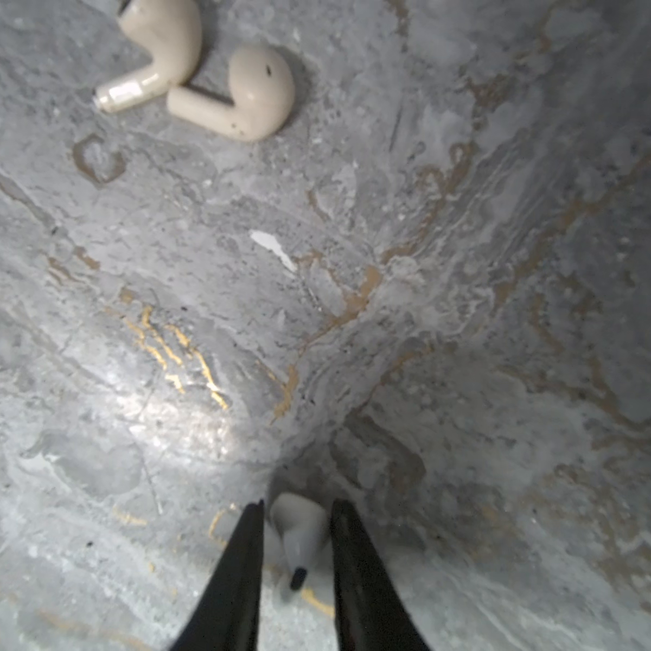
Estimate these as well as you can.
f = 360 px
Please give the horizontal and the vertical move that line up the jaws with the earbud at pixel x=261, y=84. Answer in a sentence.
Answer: Translate 0.7 cm to the left and 9.4 cm up.
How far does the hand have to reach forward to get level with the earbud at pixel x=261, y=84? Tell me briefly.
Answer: About 2.9 cm along the axis.
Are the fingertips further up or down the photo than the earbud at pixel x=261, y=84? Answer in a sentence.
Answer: The fingertips are further down in the photo.
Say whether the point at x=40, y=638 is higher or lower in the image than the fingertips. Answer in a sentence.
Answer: The point at x=40, y=638 is lower in the image.
